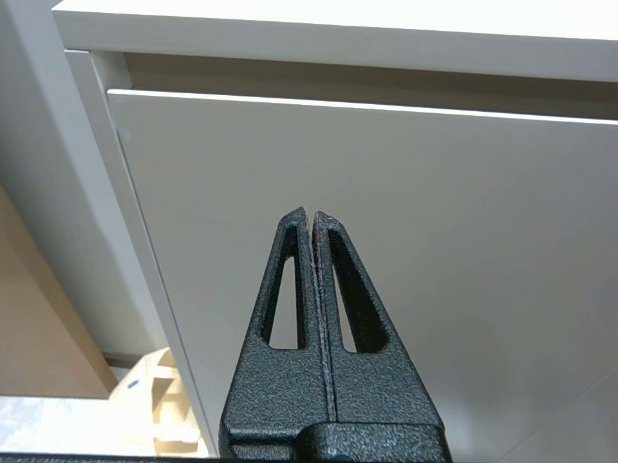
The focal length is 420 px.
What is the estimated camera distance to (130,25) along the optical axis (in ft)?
0.607

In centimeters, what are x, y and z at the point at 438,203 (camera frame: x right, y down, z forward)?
(7.1, -1.5, 23.8)

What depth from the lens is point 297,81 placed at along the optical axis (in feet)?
0.667

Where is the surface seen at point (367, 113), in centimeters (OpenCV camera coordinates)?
(2.8, -5.7, 20.5)

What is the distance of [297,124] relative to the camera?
20.9cm

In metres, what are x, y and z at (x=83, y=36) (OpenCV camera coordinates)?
(-0.105, -0.091, 0.187)

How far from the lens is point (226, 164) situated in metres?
0.228

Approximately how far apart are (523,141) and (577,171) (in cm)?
3.5

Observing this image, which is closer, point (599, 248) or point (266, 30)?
point (266, 30)

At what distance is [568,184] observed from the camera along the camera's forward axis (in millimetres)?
223

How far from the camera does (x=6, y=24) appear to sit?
37.4 centimetres

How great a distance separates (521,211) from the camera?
23.7 cm

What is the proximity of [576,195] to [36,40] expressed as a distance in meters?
0.460

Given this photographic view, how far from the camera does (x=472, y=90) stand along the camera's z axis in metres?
0.203

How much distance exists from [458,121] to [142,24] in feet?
0.502

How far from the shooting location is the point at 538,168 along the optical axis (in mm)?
218

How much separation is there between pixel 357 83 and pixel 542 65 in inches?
3.06

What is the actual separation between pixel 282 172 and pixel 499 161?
0.111m

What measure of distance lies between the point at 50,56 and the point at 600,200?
463 millimetres
